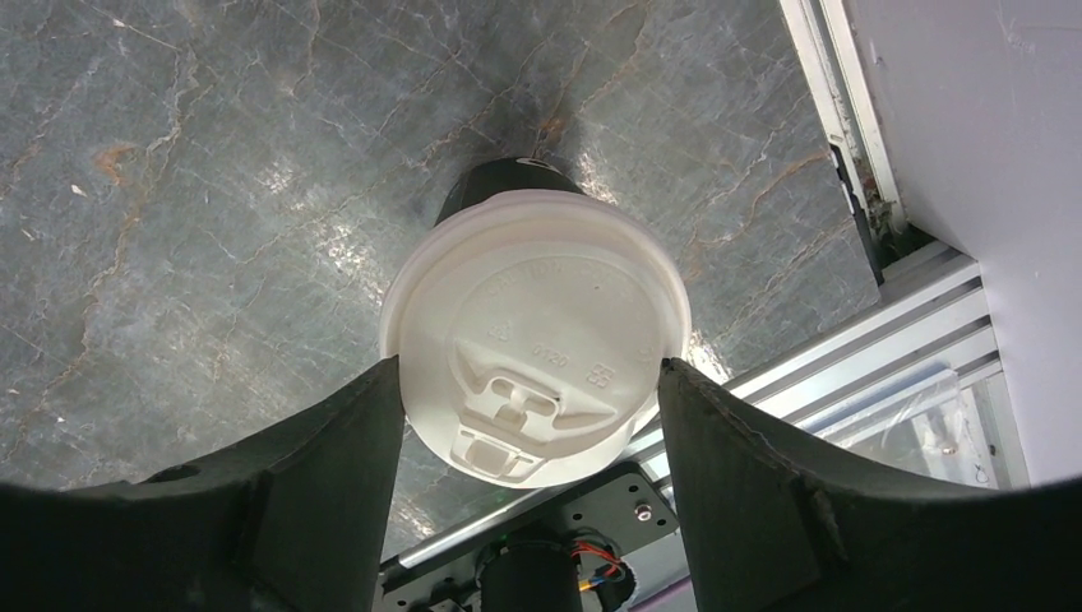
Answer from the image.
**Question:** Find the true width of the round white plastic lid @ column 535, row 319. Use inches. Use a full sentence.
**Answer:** The estimated width of the round white plastic lid @ column 535, row 319 is 3 in.

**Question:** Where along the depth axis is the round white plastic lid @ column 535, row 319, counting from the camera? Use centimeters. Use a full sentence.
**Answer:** The distance from the camera to the round white plastic lid @ column 535, row 319 is 14 cm.

